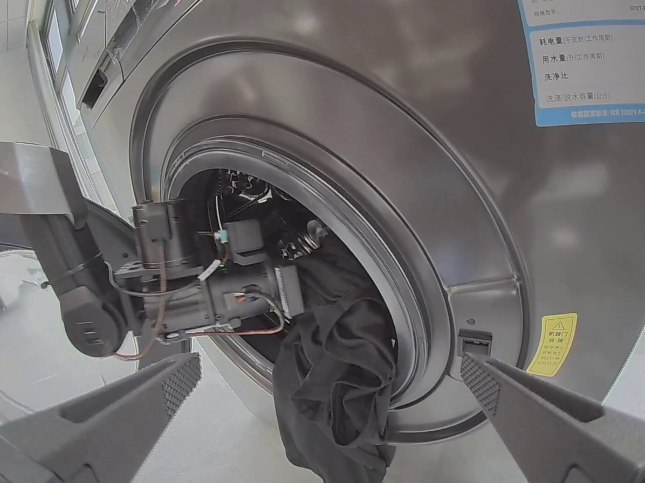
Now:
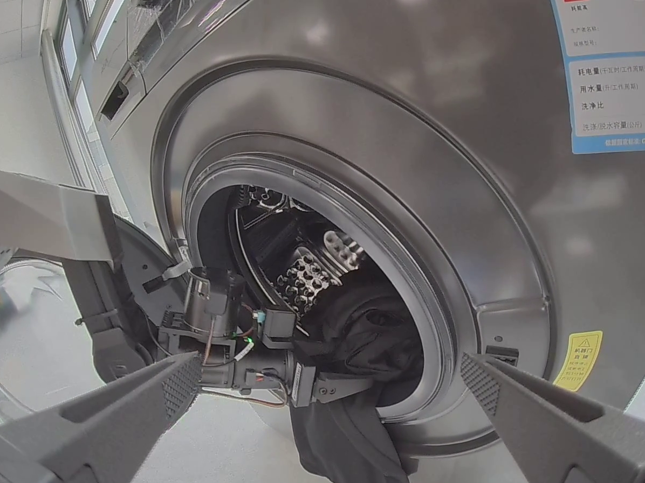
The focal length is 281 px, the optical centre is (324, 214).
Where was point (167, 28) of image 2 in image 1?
[143, 14]
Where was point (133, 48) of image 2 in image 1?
[110, 35]
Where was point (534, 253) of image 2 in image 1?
[506, 234]
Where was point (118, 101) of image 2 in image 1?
[98, 89]
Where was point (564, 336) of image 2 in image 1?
[538, 319]
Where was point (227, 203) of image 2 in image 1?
[206, 190]
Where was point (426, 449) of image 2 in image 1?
[406, 436]
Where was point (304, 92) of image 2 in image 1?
[275, 73]
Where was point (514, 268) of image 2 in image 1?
[485, 251]
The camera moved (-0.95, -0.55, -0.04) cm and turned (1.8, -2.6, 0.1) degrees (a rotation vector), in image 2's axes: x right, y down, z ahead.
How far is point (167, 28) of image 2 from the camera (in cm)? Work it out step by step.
In image 1: (143, 14)
Lens distortion: too large to triangulate
Estimated depth ≈ 17.5 cm
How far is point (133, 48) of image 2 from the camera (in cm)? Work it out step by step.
In image 1: (110, 35)
Lens distortion: too large to triangulate
Estimated depth ≈ 20.8 cm
